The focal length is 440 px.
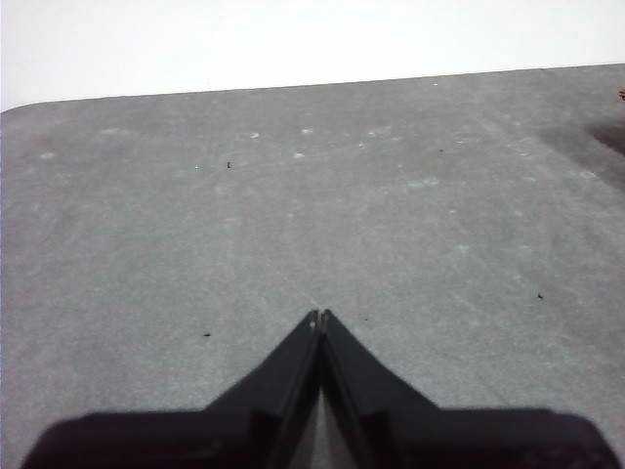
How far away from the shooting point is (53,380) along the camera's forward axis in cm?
25.0

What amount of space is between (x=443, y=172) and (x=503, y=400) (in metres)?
0.26

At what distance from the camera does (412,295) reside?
298 millimetres

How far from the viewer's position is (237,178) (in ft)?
1.48

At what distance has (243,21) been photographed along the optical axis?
0.65m

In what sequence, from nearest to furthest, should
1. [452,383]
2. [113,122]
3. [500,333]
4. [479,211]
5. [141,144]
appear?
[452,383]
[500,333]
[479,211]
[141,144]
[113,122]

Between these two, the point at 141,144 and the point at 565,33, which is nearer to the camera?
the point at 141,144

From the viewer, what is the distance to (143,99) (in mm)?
678

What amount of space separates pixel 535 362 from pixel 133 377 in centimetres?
22.6

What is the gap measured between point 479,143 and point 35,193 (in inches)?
18.40

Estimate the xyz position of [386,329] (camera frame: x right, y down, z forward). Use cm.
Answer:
(4.1, 5.8, 27.4)

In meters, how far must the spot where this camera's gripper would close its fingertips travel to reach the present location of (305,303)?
0.16

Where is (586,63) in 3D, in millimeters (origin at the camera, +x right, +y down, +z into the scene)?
(447, -287, 746)

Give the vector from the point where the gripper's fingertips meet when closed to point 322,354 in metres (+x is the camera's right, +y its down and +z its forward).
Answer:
(0.001, 0.003, -0.022)

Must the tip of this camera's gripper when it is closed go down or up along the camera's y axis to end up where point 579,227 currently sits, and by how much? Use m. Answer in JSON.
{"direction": "up", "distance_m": 0.033}

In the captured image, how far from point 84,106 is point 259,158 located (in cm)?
34.3

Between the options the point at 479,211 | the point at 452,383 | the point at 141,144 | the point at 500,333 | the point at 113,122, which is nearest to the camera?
the point at 452,383

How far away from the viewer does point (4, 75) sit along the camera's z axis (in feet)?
2.12

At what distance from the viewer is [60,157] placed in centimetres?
50.3

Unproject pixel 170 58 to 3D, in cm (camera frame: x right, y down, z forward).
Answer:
(-22.2, -26.3, 66.3)

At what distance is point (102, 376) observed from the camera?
251mm

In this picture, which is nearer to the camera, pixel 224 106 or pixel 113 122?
pixel 113 122

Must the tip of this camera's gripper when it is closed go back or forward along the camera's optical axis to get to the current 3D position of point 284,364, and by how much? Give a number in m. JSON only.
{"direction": "back", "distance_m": 0.037}

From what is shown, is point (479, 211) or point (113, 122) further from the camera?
point (113, 122)

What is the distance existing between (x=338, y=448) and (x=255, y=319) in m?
0.19

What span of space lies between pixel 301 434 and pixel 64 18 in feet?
2.36

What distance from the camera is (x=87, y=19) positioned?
623 mm
